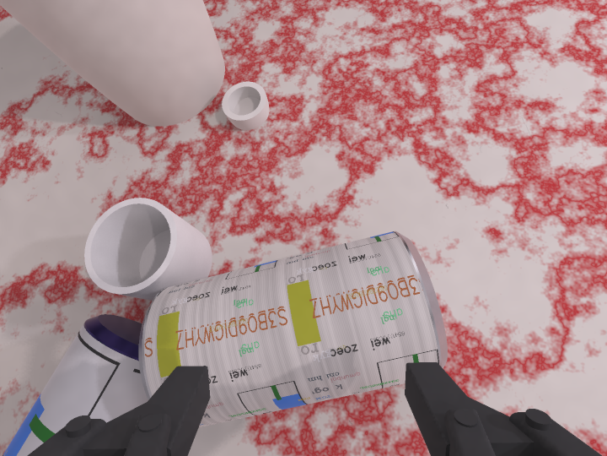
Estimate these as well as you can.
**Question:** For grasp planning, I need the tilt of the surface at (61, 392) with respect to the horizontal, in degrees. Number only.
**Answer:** 11

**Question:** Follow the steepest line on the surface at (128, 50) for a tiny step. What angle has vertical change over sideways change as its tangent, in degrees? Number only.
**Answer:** 88

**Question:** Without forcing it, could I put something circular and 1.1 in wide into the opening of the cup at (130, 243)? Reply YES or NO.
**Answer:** YES.

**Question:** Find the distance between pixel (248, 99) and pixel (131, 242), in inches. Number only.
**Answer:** 4.9

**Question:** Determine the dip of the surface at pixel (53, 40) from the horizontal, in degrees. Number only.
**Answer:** 88

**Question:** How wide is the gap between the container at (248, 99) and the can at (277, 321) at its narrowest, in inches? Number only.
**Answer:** 4.2

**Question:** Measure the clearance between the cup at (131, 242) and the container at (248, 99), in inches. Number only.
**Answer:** 3.0

